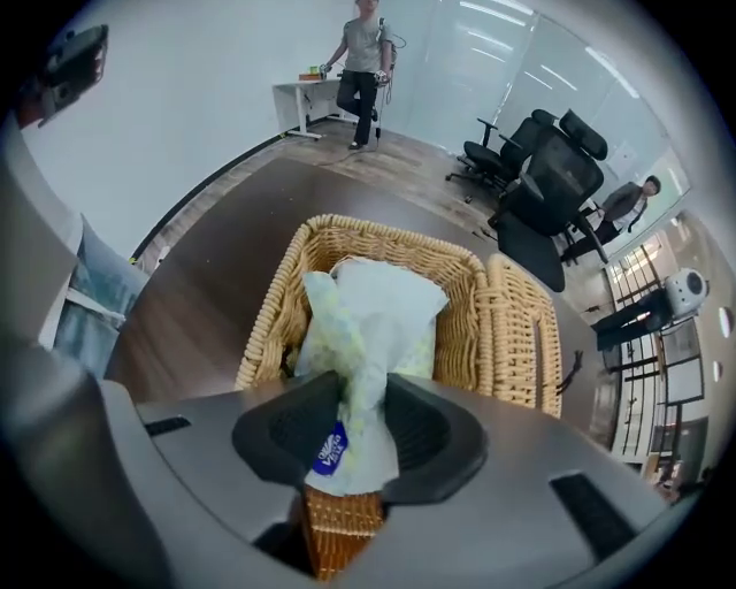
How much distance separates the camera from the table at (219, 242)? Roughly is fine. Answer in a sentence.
From the viewpoint of this photo, the table at (219, 242) is 20 centimetres away.
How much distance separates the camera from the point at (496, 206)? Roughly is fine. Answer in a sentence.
From the viewpoint of this photo, the point at (496, 206) is 164 centimetres away.
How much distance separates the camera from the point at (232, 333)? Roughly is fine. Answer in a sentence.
From the viewpoint of this photo, the point at (232, 333) is 16 centimetres away.
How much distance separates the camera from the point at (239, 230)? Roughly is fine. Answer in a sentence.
From the viewpoint of this photo, the point at (239, 230) is 21 centimetres away.
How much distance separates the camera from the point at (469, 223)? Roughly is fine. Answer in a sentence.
From the viewpoint of this photo, the point at (469, 223) is 143 centimetres away.
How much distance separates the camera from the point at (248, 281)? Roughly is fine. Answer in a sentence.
From the viewpoint of this photo, the point at (248, 281) is 18 centimetres away.
